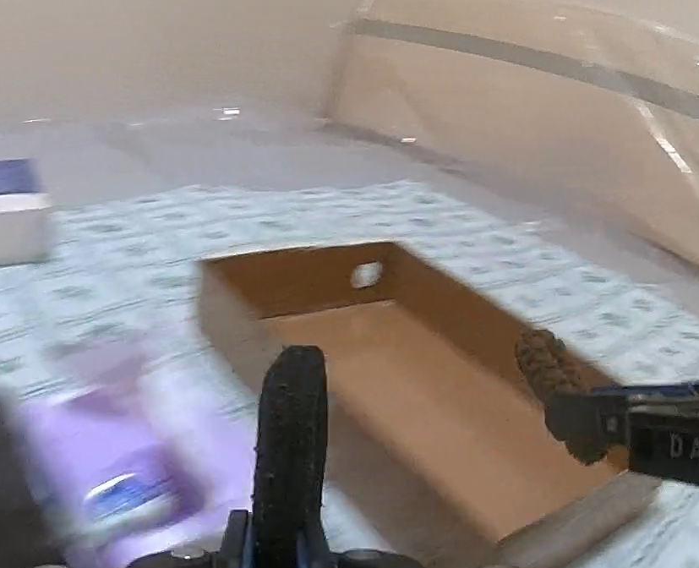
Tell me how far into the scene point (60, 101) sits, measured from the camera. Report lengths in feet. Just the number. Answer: 4.5
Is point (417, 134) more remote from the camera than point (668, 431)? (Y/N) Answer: Y.
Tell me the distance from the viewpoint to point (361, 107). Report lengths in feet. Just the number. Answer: 6.2
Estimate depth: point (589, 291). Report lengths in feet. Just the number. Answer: 2.9
